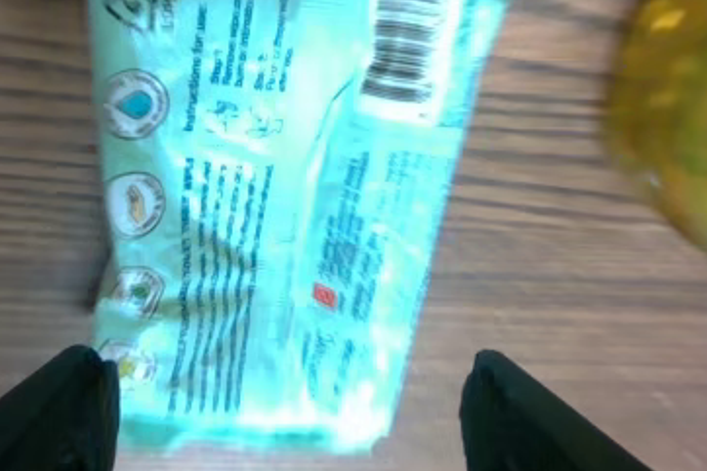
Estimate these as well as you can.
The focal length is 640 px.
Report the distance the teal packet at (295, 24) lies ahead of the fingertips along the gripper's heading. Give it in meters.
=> 0.035 m from the fingertips.
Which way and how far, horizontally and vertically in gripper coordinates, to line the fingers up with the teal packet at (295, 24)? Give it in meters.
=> Move the gripper 0.004 m right and 0.046 m up.
